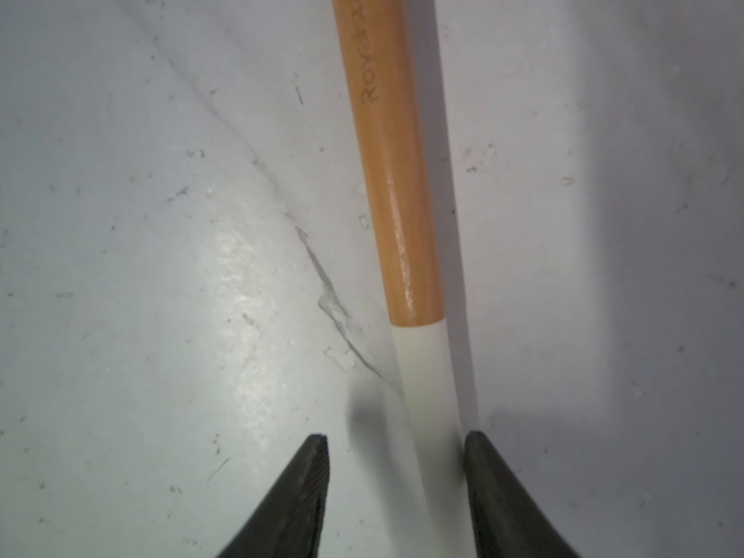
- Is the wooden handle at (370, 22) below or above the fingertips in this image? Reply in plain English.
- The wooden handle at (370, 22) appears above the fingertips in the image.
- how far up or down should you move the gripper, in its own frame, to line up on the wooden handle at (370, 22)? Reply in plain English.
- 106 mm up in the tool frame.
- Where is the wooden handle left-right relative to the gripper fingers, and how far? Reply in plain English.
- About 6 mm to the left, I think.
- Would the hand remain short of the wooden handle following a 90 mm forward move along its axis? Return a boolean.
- false
